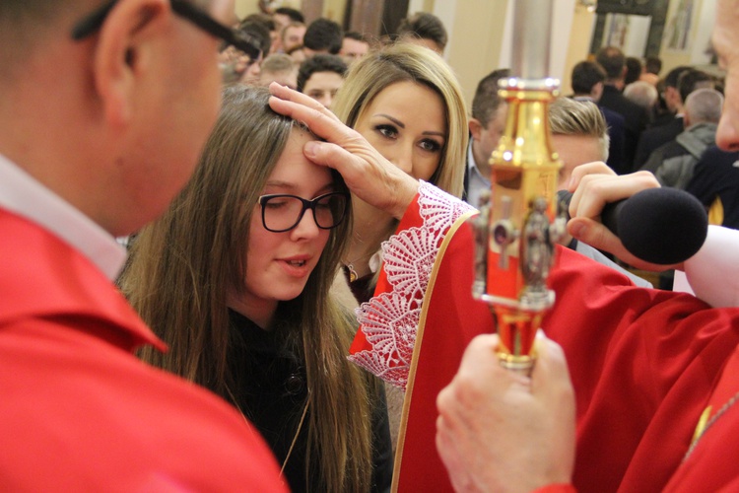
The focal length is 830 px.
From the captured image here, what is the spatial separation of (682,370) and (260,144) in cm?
99

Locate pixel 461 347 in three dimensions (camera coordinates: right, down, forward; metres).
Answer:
(0.18, 0.20, 1.62)

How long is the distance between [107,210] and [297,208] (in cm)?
103

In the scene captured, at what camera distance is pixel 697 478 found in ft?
3.63

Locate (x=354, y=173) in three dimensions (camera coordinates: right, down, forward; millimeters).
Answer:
(-34, -161, 1835)

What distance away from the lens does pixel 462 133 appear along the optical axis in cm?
293

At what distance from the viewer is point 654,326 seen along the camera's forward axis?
141 centimetres

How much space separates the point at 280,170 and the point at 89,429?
123 centimetres

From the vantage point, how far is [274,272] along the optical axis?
73.0 inches

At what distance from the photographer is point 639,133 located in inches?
292

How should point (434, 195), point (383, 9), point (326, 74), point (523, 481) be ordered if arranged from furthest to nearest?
1. point (383, 9)
2. point (326, 74)
3. point (434, 195)
4. point (523, 481)

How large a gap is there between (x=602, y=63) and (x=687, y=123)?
6.30ft

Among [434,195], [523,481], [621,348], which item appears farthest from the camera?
[434,195]

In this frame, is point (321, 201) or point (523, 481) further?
point (321, 201)

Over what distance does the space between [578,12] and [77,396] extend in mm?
10283

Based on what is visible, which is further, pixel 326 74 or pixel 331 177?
pixel 326 74

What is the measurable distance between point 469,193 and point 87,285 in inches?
133

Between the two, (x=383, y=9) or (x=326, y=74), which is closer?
(x=326, y=74)

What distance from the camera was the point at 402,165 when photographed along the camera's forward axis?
2.78 meters

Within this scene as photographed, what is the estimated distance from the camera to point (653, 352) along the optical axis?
54.7 inches

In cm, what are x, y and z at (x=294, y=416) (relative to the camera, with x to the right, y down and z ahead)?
(-18, 40, 195)

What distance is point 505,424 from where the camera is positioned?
3.29 feet

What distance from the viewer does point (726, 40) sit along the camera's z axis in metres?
1.29
